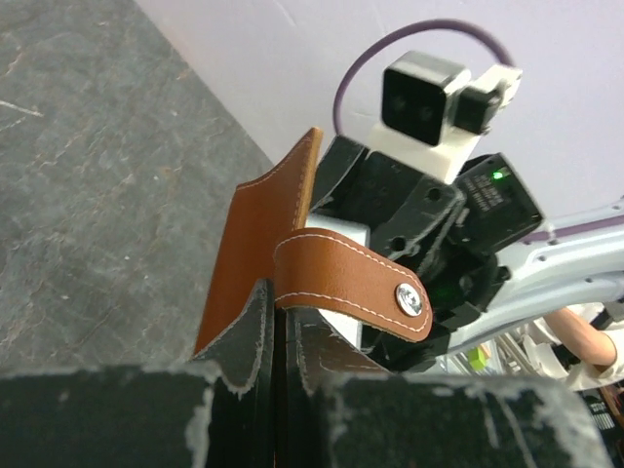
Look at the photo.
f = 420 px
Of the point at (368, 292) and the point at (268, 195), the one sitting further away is the point at (268, 195).
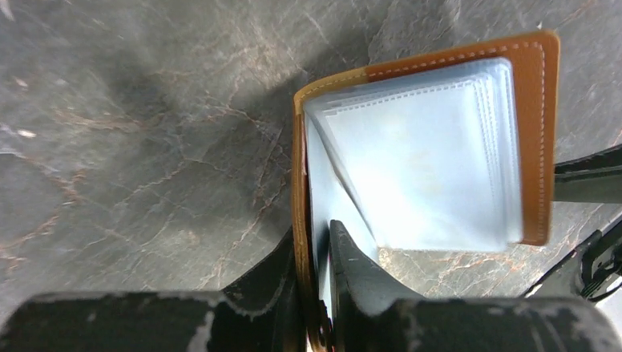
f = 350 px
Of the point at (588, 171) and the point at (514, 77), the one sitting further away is the point at (588, 171).
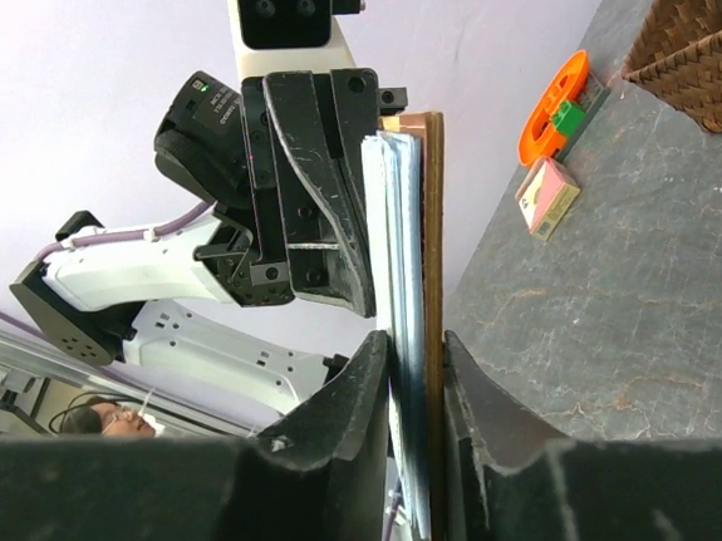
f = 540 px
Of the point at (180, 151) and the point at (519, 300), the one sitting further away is the point at (519, 300).
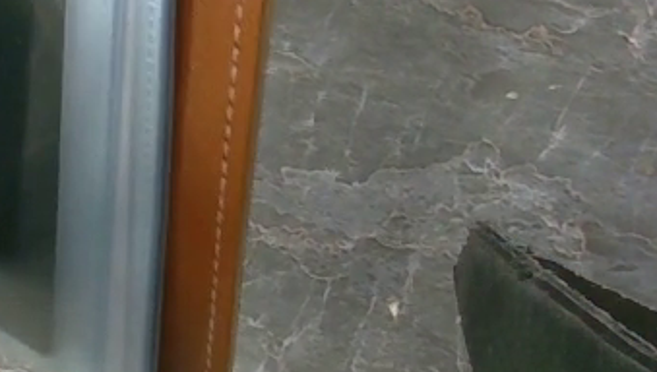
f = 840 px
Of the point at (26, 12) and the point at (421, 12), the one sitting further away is the point at (421, 12).
